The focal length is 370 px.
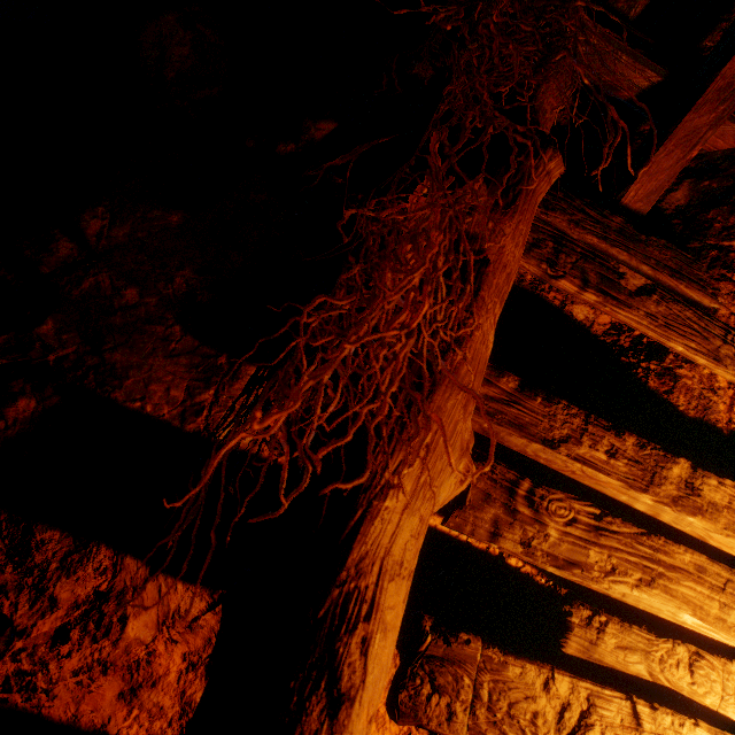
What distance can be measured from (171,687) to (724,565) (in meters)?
1.94

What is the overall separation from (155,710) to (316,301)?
1.44 m

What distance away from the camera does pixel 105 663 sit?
1.16 m

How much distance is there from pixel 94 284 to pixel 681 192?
8.78 feet

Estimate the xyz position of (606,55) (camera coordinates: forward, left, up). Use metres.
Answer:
(1.60, -1.04, 1.36)

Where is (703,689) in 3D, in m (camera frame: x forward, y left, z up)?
(1.17, -1.07, -1.03)

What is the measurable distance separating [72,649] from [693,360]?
252 centimetres

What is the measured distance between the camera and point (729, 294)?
1664 mm

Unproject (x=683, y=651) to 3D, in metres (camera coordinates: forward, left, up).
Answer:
(1.19, -1.02, -0.92)

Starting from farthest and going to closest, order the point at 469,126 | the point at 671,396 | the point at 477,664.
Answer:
the point at 671,396 → the point at 477,664 → the point at 469,126

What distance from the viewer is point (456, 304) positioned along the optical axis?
0.61 meters

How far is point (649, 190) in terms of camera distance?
1.69 m

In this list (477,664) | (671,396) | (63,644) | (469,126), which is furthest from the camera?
(671,396)

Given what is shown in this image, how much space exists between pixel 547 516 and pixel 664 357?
3.42 feet

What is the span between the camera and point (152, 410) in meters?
1.33

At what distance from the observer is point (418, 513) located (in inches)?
31.5

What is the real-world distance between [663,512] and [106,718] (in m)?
1.95

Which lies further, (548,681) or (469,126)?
(548,681)

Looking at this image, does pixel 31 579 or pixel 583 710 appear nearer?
pixel 583 710

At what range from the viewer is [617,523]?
125cm

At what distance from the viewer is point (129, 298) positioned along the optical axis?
4.52 ft

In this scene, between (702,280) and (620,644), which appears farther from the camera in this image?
(702,280)

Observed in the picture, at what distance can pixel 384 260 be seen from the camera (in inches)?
22.9
